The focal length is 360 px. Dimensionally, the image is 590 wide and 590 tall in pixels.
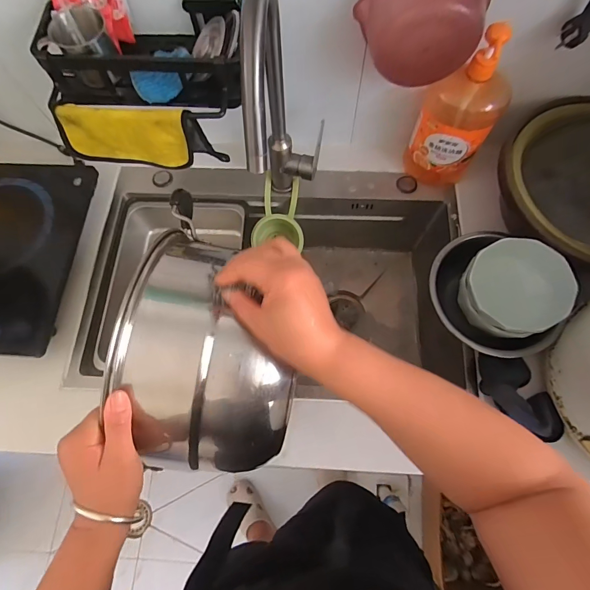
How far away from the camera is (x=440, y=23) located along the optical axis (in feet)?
1.449

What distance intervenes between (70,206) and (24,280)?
166 millimetres

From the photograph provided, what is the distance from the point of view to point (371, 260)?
86.2cm

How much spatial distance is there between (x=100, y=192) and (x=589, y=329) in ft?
2.729

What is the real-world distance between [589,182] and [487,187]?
144 mm

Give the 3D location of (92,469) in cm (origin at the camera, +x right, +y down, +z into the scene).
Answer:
(-17.2, 14.7, 30.3)

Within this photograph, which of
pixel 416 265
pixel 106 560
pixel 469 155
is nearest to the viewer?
pixel 106 560

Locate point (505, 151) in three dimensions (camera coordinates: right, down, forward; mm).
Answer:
(341, -233, 580)

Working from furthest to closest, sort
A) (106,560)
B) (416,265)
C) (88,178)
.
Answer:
1. (416,265)
2. (88,178)
3. (106,560)

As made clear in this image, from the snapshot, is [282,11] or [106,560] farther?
[282,11]

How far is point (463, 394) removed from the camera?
0.296 metres

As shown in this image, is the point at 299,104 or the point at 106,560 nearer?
the point at 106,560

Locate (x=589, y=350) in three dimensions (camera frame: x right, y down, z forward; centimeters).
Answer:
(38.2, 7.2, 46.6)

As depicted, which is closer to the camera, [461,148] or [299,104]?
[461,148]

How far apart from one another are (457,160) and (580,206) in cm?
22.1

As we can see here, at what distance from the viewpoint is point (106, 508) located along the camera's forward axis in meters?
0.305

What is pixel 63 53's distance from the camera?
472 millimetres

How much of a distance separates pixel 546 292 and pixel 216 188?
601 millimetres

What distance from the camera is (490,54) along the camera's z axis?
48.2 cm

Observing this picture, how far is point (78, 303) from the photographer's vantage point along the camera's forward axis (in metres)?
0.645

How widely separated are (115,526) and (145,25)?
0.630 meters

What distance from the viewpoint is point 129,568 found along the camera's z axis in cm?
118.8

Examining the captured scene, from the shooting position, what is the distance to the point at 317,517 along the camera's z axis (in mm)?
508
